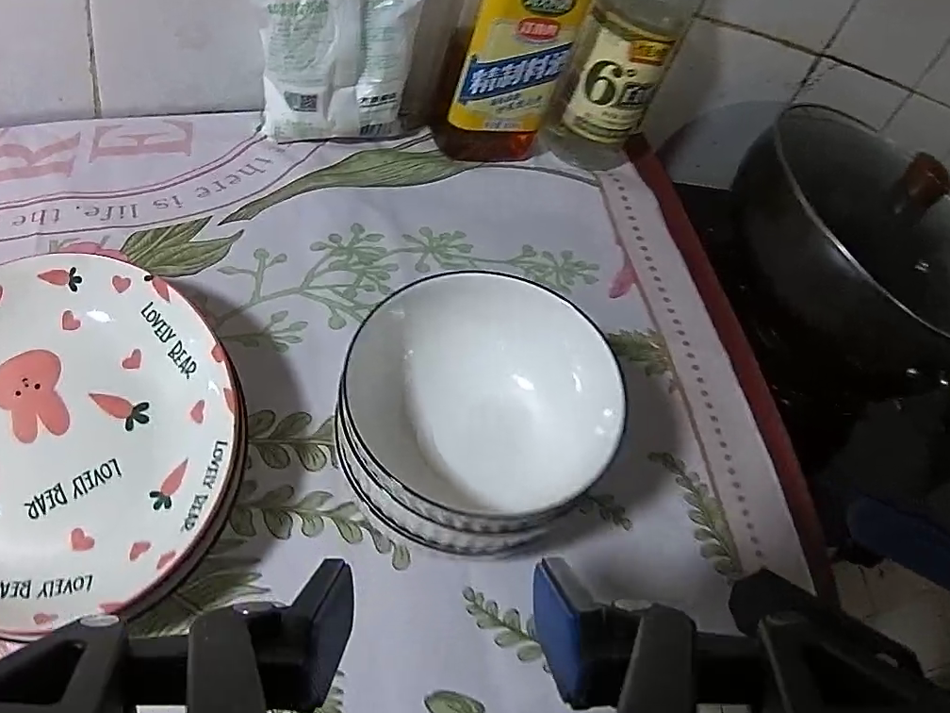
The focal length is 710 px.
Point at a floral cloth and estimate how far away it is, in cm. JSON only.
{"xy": [279, 209], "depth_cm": 43.4}
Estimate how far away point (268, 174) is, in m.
0.45
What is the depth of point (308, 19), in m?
0.39
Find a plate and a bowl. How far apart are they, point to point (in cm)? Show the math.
Plate: at (49, 436), depth ≈ 31.0 cm
Bowl: at (483, 393), depth ≈ 32.1 cm
Gap in the image plane ≈ 21.3 cm
Depth gap = 32.1 − 31.0 = 1.1 cm
Distance = √(gap in the image plane² + depth gap²) = √(21.3² + 1.1²) = 21.3 cm
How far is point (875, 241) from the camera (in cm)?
45.6
